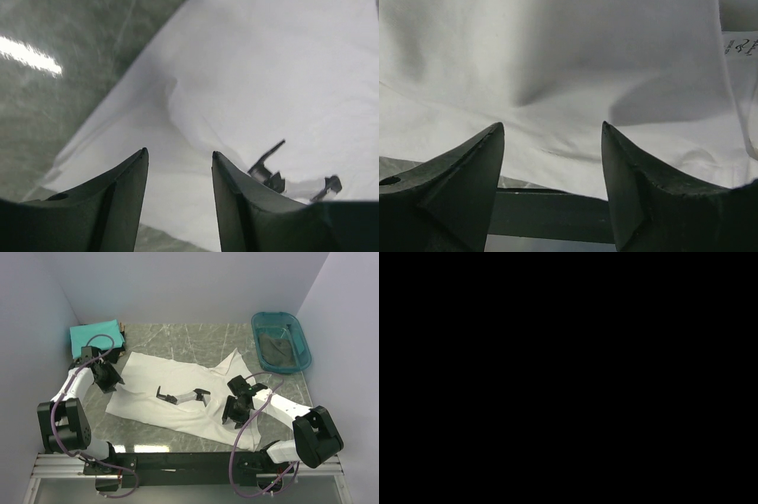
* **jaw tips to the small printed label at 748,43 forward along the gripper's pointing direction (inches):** 0.3
